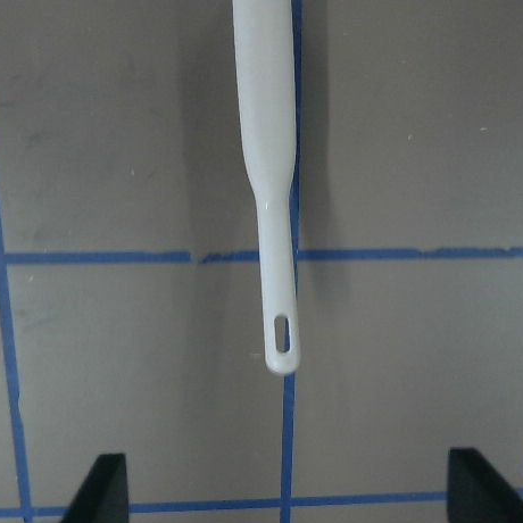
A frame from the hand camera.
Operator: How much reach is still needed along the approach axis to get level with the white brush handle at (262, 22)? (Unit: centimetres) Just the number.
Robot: 21.5
